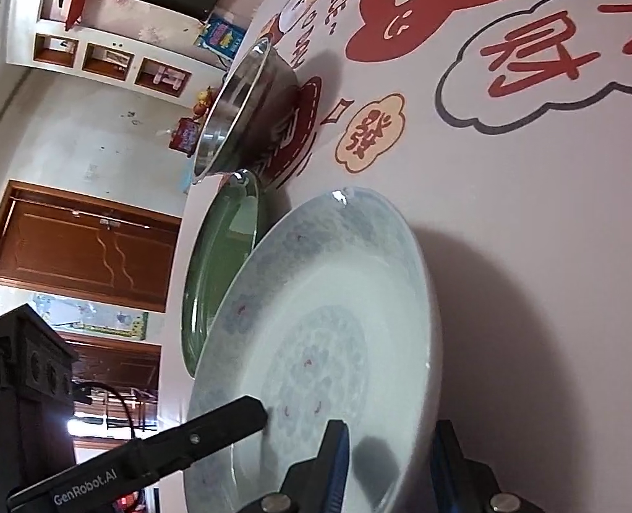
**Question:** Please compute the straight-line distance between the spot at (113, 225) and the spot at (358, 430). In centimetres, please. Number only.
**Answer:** 373.0

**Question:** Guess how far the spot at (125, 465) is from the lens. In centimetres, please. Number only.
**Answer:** 11.4

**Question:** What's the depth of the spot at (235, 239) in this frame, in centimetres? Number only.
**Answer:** 31.5

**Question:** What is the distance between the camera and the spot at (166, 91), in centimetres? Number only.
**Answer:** 251.7

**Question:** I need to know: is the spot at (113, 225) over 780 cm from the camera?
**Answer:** no

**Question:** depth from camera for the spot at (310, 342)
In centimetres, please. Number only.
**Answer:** 17.1

